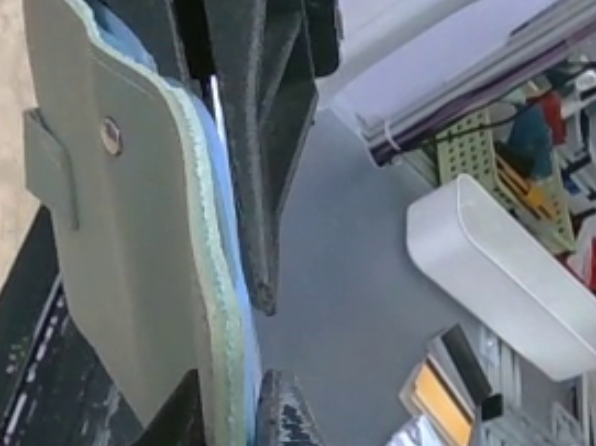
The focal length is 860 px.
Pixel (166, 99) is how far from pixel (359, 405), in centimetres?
about 68.8 cm
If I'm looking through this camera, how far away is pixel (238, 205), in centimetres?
about 17.5 cm
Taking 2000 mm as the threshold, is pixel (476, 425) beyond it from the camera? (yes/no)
no
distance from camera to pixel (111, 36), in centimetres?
about 16.2 cm
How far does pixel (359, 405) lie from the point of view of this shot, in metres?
about 0.785 m
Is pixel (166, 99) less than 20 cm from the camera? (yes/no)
yes
